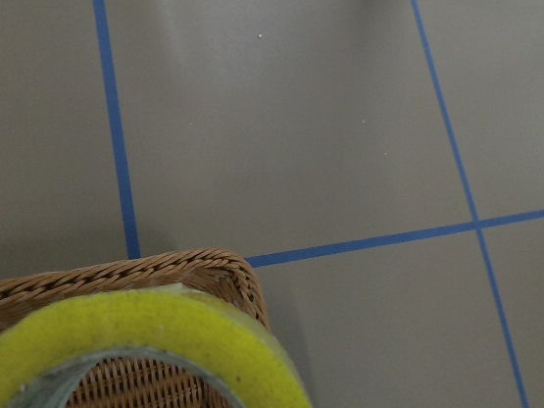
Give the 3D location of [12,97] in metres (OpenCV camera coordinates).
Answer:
(-0.207, -0.085, 0.356)

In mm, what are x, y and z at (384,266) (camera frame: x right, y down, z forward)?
(116, 64, 474)

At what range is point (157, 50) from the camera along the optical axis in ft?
1.365

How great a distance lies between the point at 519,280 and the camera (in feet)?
1.811

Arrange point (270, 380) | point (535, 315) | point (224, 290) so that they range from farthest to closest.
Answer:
point (535, 315), point (224, 290), point (270, 380)

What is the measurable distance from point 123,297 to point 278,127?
1.197 ft

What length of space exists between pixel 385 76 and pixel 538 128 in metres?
0.260

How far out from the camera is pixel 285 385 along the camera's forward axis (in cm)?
10.3

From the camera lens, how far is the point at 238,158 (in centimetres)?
42.9

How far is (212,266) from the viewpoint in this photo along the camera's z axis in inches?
12.78

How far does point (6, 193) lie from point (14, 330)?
277mm

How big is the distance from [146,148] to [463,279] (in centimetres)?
37.0

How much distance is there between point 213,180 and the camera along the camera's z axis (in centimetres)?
41.3

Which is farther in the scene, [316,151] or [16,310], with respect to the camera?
[316,151]

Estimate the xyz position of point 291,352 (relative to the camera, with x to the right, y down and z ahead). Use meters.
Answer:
(0.018, 0.134, 0.411)

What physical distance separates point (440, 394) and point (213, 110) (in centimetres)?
36.5

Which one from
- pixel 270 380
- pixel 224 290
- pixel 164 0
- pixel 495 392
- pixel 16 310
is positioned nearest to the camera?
pixel 270 380

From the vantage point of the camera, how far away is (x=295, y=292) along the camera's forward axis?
0.425m

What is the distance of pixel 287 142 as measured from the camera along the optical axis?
0.455 meters

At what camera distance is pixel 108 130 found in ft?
1.254

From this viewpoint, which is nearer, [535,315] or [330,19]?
[330,19]

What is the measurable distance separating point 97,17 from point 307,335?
13.53 inches
